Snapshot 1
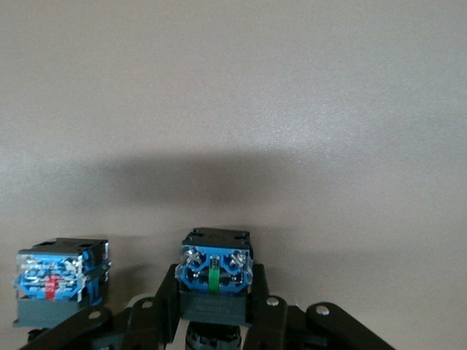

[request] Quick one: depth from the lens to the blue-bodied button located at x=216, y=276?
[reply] Approx. 14.1cm.
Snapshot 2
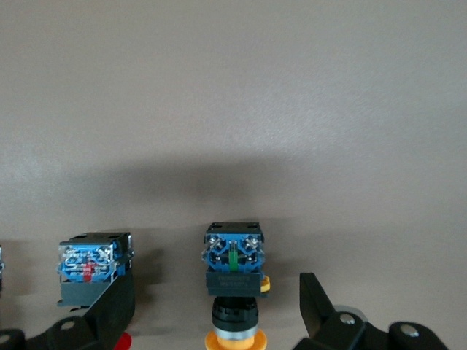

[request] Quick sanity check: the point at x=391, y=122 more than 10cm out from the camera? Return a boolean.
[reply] True
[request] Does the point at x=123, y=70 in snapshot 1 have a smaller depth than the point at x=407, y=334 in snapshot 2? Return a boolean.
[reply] False
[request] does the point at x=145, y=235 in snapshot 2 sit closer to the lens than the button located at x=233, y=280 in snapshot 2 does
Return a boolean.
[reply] False
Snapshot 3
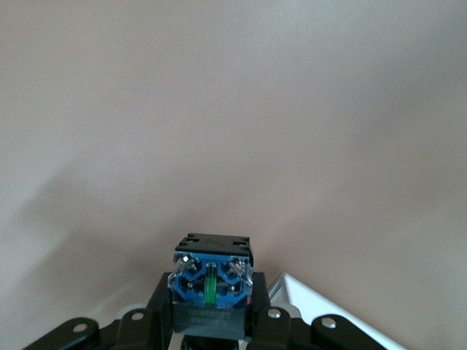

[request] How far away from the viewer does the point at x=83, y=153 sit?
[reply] Approx. 44.7cm.
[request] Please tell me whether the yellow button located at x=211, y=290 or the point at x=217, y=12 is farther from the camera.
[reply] The point at x=217, y=12.
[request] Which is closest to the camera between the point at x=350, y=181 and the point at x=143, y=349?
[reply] The point at x=143, y=349.
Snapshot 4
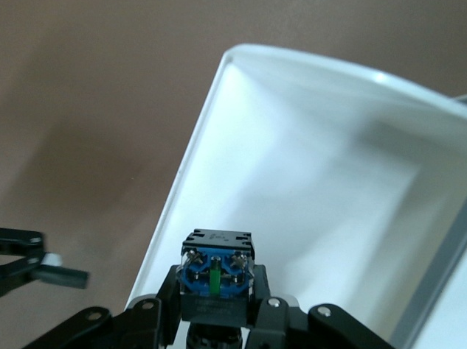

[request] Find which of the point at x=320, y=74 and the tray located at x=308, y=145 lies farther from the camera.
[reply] The tray located at x=308, y=145.
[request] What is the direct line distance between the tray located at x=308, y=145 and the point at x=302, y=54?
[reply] Approx. 7.3cm.
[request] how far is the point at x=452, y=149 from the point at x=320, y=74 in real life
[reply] Approx. 11.2cm.
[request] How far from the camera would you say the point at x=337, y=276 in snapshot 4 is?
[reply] Approx. 23.0cm.
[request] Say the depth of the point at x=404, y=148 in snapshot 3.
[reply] Approx. 43.0cm.
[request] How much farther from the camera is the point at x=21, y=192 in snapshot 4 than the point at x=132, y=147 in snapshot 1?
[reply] 25.3cm.
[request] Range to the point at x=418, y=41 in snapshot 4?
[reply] Approx. 36.8cm.
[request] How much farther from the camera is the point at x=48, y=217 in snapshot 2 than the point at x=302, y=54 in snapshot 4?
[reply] 4.5cm.
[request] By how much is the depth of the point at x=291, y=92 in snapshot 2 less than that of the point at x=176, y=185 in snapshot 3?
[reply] 26.4cm.
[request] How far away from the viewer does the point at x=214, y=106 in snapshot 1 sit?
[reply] Approx. 16.4cm.
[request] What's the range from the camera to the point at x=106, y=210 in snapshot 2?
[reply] Approx. 20.1cm.
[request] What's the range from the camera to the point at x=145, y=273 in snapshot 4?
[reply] Approx. 18.8cm.
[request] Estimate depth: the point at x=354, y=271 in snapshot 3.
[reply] Approx. 47.8cm.
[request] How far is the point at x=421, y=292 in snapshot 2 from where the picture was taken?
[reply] Approx. 19.7cm.
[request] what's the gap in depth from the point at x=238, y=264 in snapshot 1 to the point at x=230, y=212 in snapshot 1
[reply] Approx. 2.7cm.
